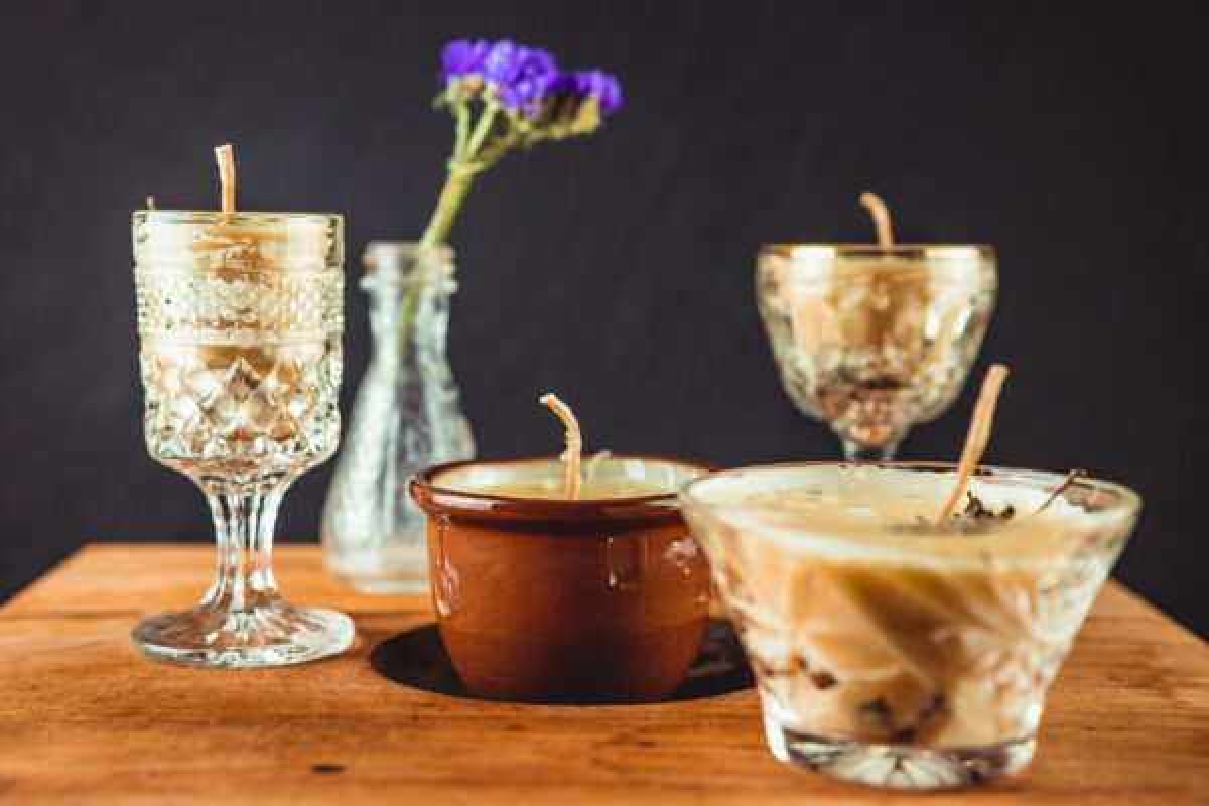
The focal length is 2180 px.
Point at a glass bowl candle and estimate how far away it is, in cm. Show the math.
Position in the image: (907, 609)
Edges: (726, 601), (1085, 613)
Span in the image = √((1085 − 726)² + (613 − 601)²) = 359 px
True span ≈ 8.3 cm
Distance = focal length × true span ÷ span in the image = 2180 × 8.3 ÷ 359 = 50.4 cm
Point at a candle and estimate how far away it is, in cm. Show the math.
Position in the image: (238, 406)
Edges: (226, 148), (246, 663)
Span in the image = √((246 − 226)² + (663 − 148)²) = 515 px
True span ≈ 14.8 cm
Distance = focal length × true span ÷ span in the image = 2180 × 14.8 ÷ 515 = 62.6 cm
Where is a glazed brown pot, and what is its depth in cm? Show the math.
Position in the image: (565, 585)
Edges: (432, 553), (702, 617)
Span in the image = √((702 − 432)² + (617 − 553)²) = 277 px
True span ≈ 7.4 cm
Distance = focal length × true span ÷ span in the image = 2180 × 7.4 ÷ 277 = 58.2 cm
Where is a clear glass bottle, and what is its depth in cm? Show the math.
Position in the image: (393, 424)
Edges: (373, 589), (418, 250)
Span in the image = √((418 − 373)² + (589 − 250)²) = 342 px
True span ≈ 11.7 cm
Distance = focal length × true span ÷ span in the image = 2180 × 11.7 ÷ 342 = 74.6 cm
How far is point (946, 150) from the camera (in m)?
0.97
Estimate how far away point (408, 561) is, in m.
0.74
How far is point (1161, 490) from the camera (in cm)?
100.6
